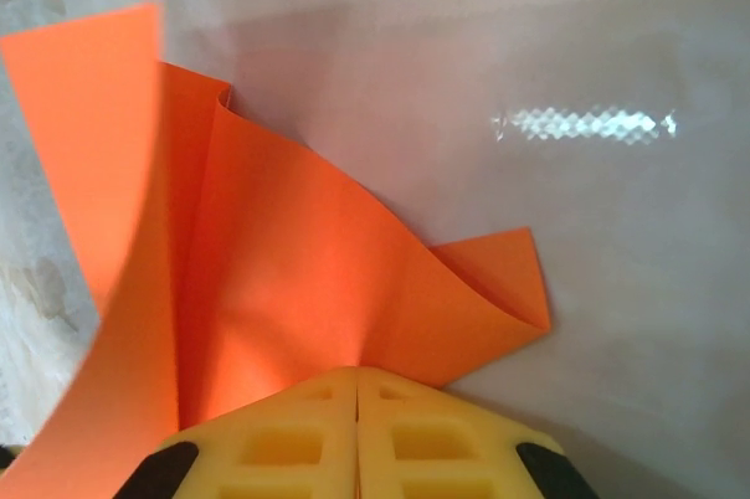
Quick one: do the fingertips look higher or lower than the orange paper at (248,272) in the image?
lower
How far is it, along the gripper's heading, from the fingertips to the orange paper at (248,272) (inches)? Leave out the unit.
0.6
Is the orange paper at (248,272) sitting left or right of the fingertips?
left
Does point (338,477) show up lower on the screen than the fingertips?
yes
